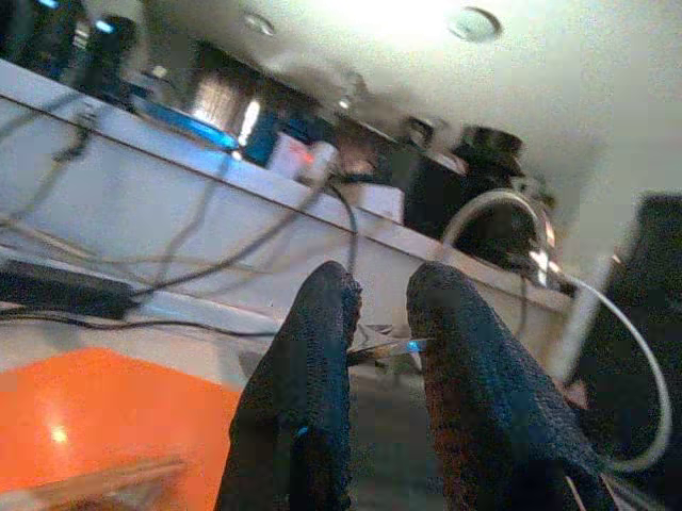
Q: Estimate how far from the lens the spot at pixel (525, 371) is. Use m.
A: 0.06 meters
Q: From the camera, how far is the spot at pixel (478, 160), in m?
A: 0.87 meters
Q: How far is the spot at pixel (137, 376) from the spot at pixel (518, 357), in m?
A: 0.29 meters
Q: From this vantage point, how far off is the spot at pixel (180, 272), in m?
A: 0.56 meters
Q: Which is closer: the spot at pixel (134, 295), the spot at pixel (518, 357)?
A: The spot at pixel (518, 357)
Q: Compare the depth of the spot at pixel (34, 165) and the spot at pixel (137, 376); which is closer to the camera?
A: The spot at pixel (137, 376)
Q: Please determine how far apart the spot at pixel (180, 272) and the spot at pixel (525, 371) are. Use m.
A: 0.55 meters
